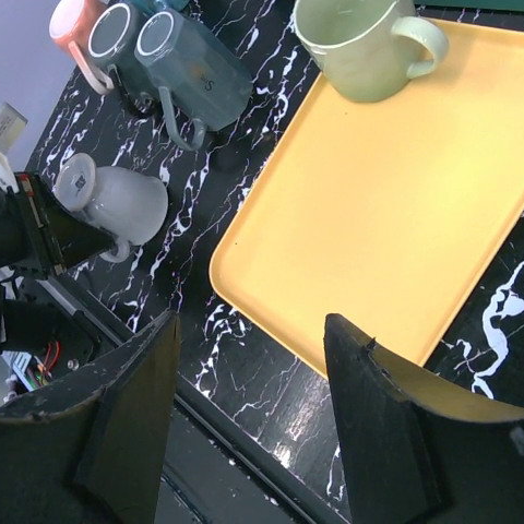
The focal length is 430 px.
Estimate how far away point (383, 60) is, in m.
0.33
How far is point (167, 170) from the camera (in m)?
0.52
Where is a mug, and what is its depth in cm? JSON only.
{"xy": [367, 44], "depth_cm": 30.9}
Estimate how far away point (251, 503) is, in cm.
36.0
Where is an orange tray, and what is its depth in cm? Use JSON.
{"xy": [381, 206], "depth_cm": 36.1}
